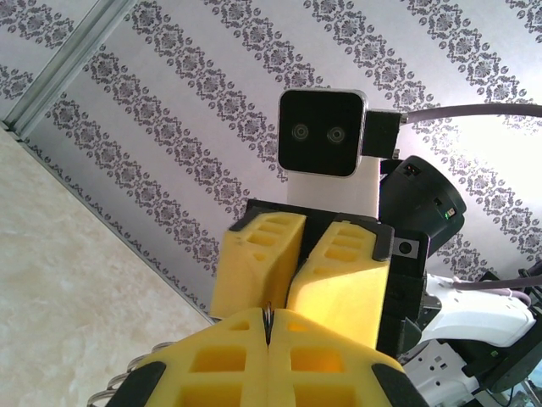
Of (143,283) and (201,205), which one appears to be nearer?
(143,283)

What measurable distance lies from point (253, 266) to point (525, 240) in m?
0.83

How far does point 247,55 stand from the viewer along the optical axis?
66.4 cm

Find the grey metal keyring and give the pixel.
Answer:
[268, 320]

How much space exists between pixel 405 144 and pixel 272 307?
0.66 m

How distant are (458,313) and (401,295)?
0.680 ft

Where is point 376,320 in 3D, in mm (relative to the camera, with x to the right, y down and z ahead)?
(37, 38, 111)

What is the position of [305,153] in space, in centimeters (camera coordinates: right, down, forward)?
(2.1, -2.7, 17.4)

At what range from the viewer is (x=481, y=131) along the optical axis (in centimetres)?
67.2

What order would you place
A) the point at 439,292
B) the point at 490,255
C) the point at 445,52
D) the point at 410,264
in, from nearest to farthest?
the point at 410,264 < the point at 439,292 < the point at 445,52 < the point at 490,255

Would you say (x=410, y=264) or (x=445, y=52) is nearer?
(x=410, y=264)

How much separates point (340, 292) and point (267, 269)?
0.93 inches

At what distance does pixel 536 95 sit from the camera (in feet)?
2.13

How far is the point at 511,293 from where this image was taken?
1.296ft

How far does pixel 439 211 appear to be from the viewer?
22.8 centimetres

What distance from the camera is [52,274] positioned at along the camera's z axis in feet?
1.56

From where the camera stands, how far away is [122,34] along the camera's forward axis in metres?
0.67

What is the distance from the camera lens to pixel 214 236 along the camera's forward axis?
0.75 meters
